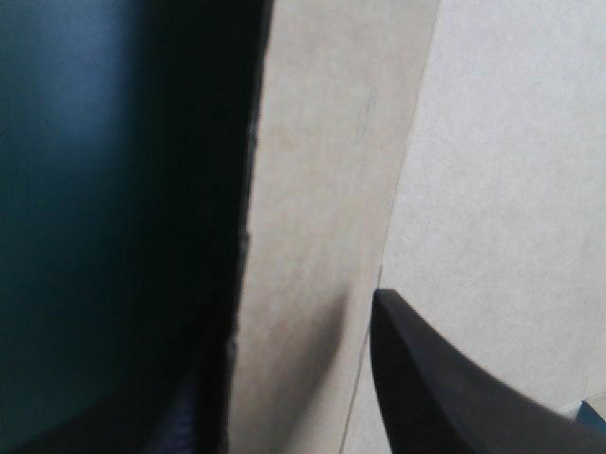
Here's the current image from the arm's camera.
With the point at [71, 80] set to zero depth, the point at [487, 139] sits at 0.075 meters.
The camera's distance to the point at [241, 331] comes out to 0.080 meters.
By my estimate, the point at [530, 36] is 0.175 meters from the camera.
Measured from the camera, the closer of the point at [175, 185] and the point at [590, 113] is the point at [175, 185].
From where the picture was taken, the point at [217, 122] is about 0.124 meters away.
